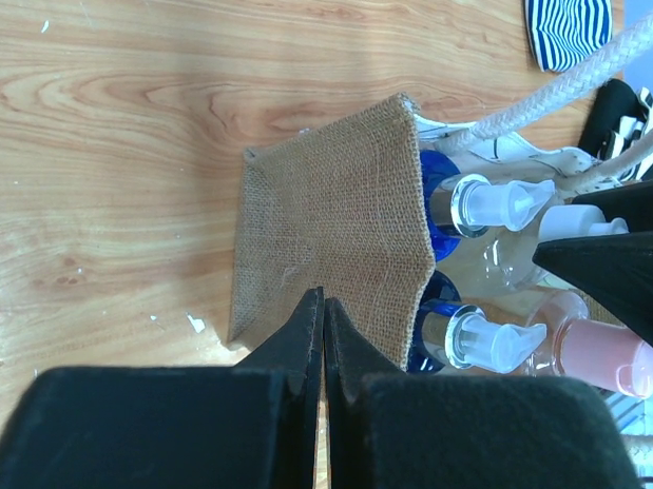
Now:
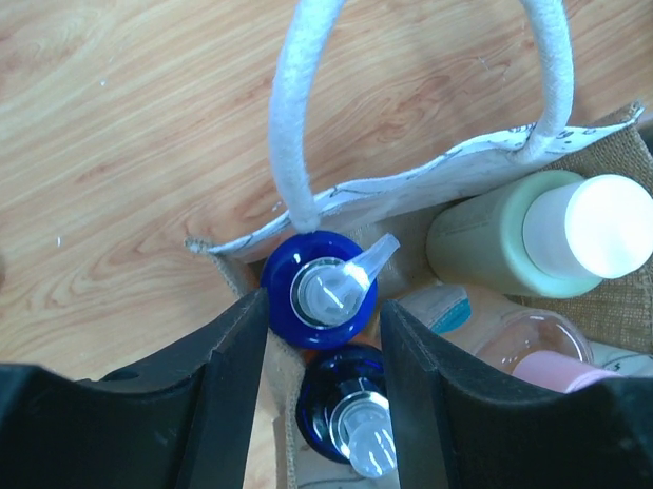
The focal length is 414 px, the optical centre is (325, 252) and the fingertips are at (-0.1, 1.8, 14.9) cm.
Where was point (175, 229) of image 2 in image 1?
[198, 96]
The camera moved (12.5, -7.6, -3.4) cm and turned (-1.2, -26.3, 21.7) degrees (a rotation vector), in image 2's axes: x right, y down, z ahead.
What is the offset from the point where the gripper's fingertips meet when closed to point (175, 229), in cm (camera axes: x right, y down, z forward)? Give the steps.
In image 1: (198, 96)
Lens distortion: small
Without the rotation = (198, 96) rotated by (1.2, 26.3, -21.7) degrees = (340, 116)
Disparity in x = 340 - 175 = 165 px
Pixels from centre = 340 - 325 = 15 px
Depth = (focal length * move right - pixels from centre * move ahead) / disparity = (414 * 12.5 - 15 * (-3.4)) / 165 = (5175 - (-51)) / 165 = 5226 / 165 = 31.7 cm
Right of the camera = (x - centre x) * depth / focal length = (175 - 325) * 31.7 / 414 = -11.5 cm
Down from the camera = (y - centre y) * depth / focal length = (229 - 252) * 31.7 / 414 = -1.8 cm
Offset = (right, down, depth) - fingertips = (-11.5, -1.8, 31.7) - (-0.1, 1.8, 14.9) = (-11.4, -3.6, 16.8) cm
Would closing now pinch that exact spot? no
